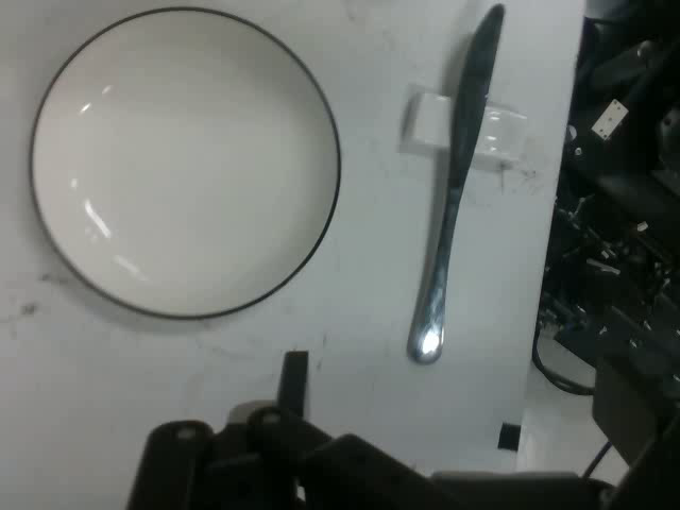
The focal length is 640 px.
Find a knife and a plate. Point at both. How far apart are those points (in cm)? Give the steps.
Knife: pixel (456, 181), depth ≈ 41.2 cm
Plate: pixel (186, 159), depth ≈ 39.9 cm
Offset across the image ≈ 17.0 cm
Depth offset = 41.2 - 39.9 = 1.3 cm
Straight-line distance = √(offset across the image² + depth offset²) = √(17.0² + 1.3²) = 17.0 cm
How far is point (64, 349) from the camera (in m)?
0.402
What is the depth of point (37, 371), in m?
0.402
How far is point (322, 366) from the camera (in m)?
0.420
